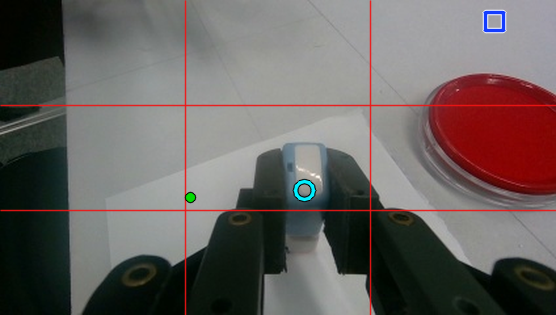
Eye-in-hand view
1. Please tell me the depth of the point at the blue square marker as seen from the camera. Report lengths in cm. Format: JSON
{"answer_cm": 21.7}
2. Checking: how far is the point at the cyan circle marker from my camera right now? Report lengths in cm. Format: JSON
{"answer_cm": 8.7}
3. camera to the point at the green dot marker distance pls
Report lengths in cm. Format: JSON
{"answer_cm": 14.8}
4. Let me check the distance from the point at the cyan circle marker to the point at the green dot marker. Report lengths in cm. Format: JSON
{"answer_cm": 8.2}
